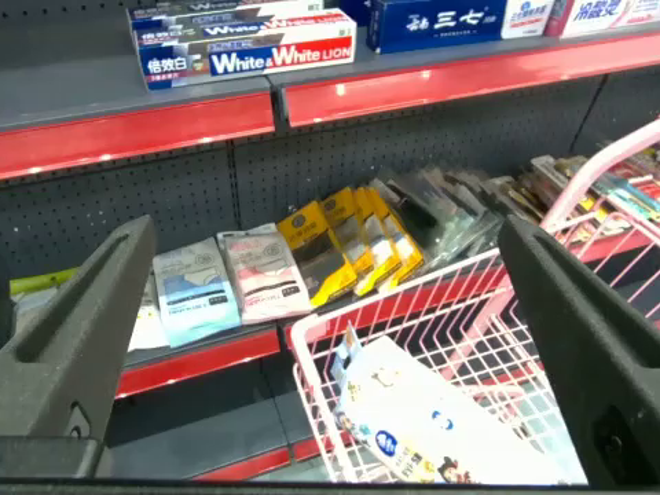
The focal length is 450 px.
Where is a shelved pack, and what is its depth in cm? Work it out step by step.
Pixel: (195, 54)
Edge pixels: (138, 61), (353, 37)
Size in pixels = √((353 - 138)² + (61 - 37)²) = 216 px
True size ≈ 22.2 cm
Distance from the camera = focal length · true size / size in pixels = 450 · 22.2 / 216 = 46.2 cm
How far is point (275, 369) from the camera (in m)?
1.027
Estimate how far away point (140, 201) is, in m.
0.810
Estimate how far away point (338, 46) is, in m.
0.476
